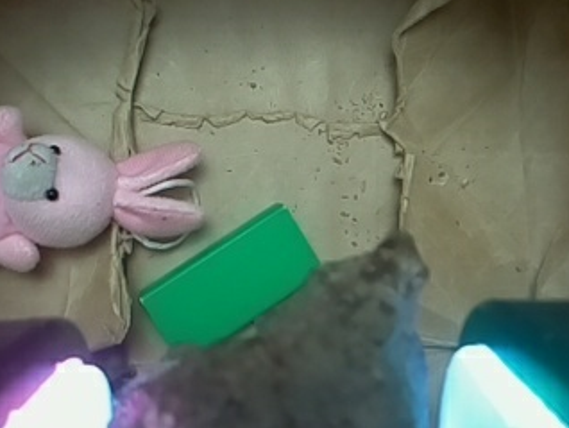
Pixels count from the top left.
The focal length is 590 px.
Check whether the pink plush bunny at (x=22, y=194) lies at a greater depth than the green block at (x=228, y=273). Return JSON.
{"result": false}
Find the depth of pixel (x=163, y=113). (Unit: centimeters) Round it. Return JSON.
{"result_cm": 22}
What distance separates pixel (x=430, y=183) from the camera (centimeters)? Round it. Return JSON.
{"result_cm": 24}
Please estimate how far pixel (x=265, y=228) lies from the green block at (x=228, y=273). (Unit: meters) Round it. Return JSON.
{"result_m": 0.02}
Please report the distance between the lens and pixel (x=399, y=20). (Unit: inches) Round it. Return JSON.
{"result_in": 9}
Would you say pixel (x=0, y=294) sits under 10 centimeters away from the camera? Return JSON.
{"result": false}
